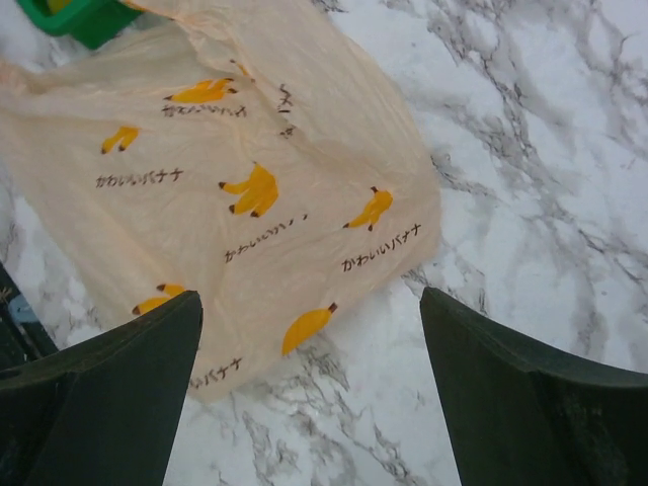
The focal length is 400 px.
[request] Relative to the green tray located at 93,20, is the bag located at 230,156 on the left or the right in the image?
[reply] right
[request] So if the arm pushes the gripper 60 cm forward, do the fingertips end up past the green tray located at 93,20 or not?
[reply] Yes
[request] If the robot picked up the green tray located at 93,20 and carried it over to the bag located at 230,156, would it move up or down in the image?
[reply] down
